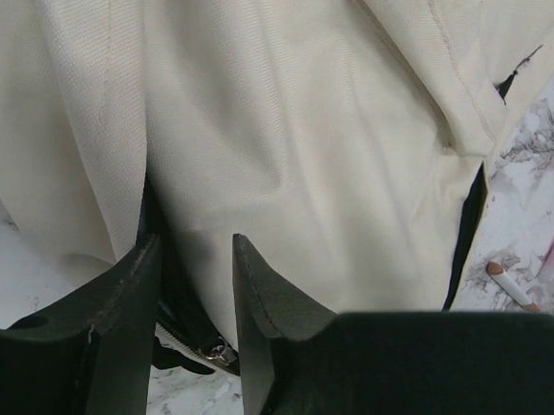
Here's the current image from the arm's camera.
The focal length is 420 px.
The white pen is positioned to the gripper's right.
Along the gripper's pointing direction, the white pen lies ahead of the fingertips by 4.3in.
